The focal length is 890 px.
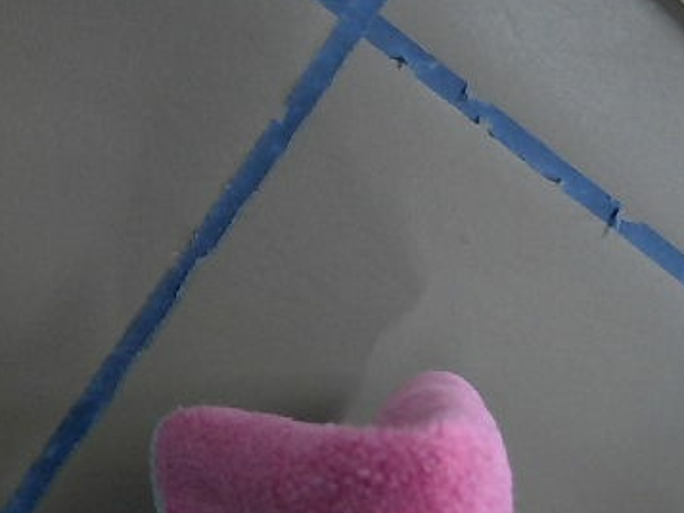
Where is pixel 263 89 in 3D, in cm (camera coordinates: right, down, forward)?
(-2.7, -5.8, 31.1)

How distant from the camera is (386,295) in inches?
12.89

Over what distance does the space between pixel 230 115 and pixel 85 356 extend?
0.315 feet

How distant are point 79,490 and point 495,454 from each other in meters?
0.175

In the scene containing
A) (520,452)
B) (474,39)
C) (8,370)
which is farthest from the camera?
(520,452)

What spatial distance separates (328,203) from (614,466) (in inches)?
6.29

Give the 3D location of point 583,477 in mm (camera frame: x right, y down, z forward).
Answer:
(98, 90, 353)

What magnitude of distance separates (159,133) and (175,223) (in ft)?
0.100

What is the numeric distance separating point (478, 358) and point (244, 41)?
144 mm

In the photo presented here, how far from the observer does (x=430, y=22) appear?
1.052 feet

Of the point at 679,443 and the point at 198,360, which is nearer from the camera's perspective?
the point at 198,360

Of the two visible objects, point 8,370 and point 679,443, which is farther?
point 679,443

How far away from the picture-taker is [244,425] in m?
0.221

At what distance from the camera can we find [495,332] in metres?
0.338

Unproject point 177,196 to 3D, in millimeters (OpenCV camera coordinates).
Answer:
(-56, -20, 308)

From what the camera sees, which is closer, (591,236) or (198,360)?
(198,360)

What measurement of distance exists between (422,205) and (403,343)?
0.170 ft

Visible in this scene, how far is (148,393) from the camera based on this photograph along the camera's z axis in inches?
12.30

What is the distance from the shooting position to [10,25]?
29.2 cm

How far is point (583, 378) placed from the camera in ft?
1.142

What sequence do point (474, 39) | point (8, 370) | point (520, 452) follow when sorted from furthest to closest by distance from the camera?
point (520, 452)
point (474, 39)
point (8, 370)

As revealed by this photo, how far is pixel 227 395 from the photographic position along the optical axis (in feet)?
1.045

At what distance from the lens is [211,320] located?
315mm
